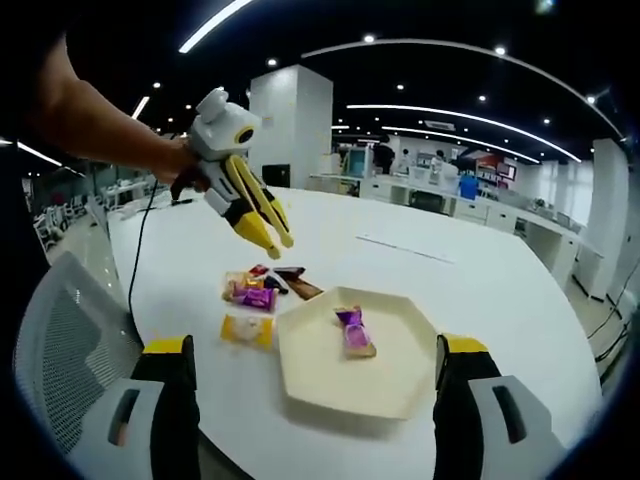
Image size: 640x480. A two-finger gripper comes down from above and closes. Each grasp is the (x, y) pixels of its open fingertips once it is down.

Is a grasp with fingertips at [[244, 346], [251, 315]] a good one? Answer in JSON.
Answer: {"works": true}

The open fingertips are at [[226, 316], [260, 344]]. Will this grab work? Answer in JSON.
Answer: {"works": false, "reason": "slips"}

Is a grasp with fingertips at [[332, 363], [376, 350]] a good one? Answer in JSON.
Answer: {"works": false, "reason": "slips"}

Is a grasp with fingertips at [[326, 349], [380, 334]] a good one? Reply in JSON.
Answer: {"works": true}

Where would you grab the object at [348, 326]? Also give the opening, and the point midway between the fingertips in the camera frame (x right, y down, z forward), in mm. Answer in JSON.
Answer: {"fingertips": [[335, 335], [369, 329]], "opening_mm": 48, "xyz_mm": [50, 117, 262]}

